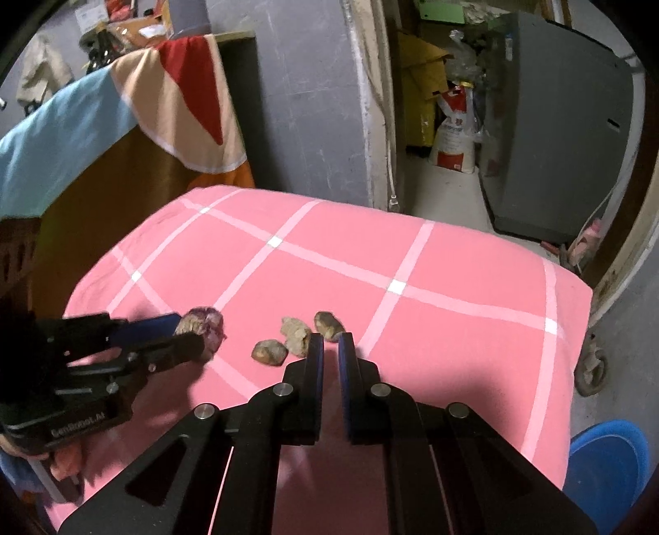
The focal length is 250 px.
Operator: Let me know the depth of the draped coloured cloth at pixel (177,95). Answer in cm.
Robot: 26.2 centimeters.
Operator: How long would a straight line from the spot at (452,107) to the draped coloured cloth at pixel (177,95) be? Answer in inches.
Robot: 48.3 inches.
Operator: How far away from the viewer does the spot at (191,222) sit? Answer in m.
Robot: 0.235 meters.
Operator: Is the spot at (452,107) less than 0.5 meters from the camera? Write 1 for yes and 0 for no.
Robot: 0
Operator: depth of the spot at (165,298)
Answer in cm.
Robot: 18.1 centimeters.
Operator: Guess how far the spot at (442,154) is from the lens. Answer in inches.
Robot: 45.4 inches.
